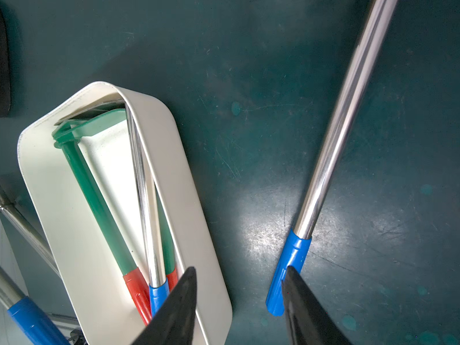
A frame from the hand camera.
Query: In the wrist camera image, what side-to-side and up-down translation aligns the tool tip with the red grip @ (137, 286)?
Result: 16.1 cm left / 21.6 cm down
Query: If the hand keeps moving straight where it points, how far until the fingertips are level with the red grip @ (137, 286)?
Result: 14.2 cm
